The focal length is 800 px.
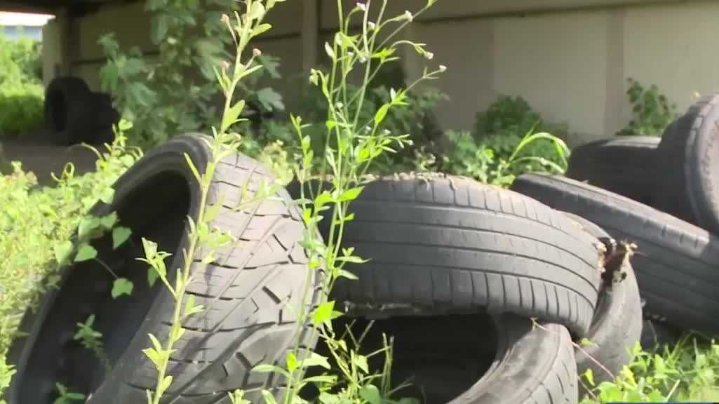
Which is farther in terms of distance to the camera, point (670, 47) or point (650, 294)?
point (670, 47)

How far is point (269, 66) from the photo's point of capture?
13.7 ft

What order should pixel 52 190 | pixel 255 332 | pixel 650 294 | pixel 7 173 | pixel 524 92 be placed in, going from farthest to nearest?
pixel 524 92
pixel 7 173
pixel 52 190
pixel 650 294
pixel 255 332

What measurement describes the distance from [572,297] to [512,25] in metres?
5.01

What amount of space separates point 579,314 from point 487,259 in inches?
13.9

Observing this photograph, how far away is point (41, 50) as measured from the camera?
1683 cm

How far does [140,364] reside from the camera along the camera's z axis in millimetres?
1493

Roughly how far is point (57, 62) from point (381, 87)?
887 cm

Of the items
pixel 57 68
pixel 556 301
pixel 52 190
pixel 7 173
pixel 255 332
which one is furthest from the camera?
pixel 57 68

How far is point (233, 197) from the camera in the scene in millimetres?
1675

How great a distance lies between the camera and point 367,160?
1.36 meters

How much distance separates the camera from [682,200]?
3.11 m

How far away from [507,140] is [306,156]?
432cm

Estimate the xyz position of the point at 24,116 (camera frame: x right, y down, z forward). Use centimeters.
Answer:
(-499, -128, 1190)

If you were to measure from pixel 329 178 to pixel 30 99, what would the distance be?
1188 centimetres

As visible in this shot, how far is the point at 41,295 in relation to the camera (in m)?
2.34

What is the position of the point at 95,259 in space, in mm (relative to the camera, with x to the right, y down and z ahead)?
(-753, 163, 2285)

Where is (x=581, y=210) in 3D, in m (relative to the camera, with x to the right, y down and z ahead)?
(0.78, 0.03, 2.83)

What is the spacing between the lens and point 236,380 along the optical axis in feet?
4.95

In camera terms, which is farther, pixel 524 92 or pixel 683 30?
pixel 524 92

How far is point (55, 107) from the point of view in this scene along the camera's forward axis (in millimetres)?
10641

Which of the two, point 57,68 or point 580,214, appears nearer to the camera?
point 580,214

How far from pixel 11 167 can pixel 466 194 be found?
4.71 meters
